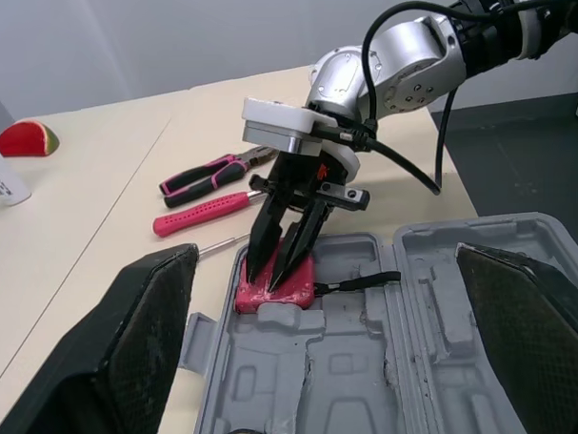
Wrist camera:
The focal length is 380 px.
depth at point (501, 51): 10.5 inches
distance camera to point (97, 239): 16.0 inches
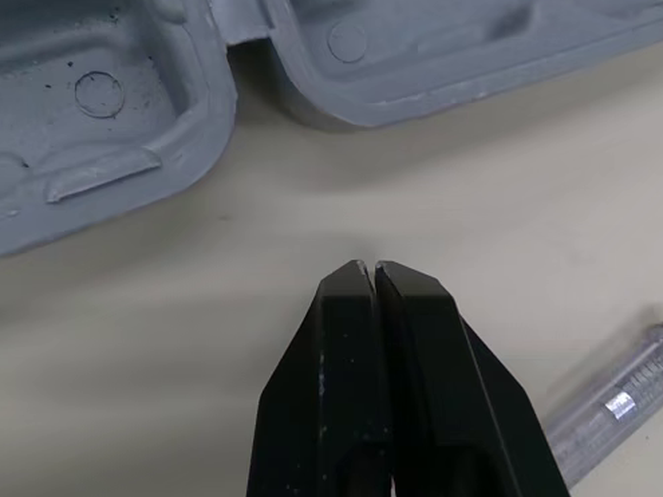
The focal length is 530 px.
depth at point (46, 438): 3.3 inches
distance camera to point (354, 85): 3.8 inches
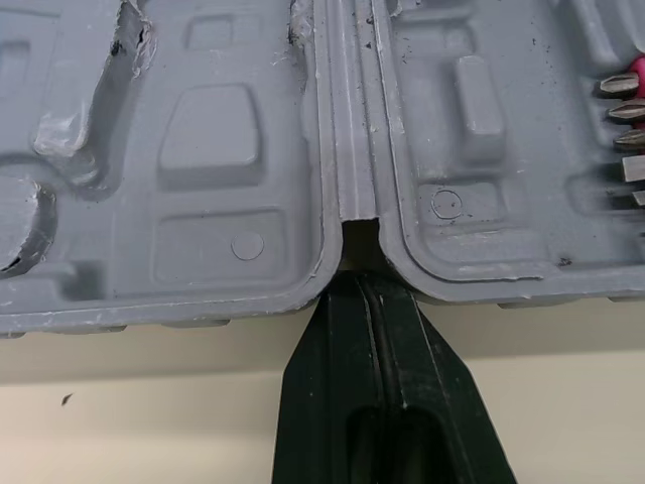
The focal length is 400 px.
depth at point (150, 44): 4.7 inches
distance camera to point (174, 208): 4.0 inches
